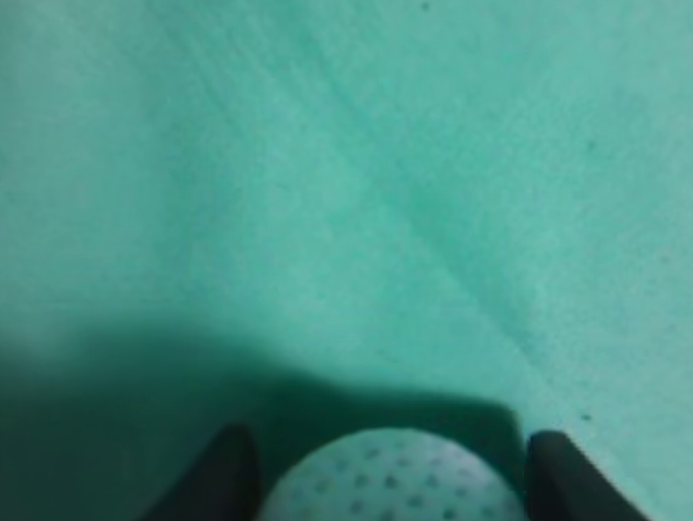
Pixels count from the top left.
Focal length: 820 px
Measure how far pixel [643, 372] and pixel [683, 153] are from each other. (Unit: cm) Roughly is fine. 3 centimetres
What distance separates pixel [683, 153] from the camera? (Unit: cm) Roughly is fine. 12 centimetres
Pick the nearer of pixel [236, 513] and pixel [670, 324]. pixel [236, 513]
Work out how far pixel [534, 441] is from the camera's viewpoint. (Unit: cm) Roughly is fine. 11 centimetres
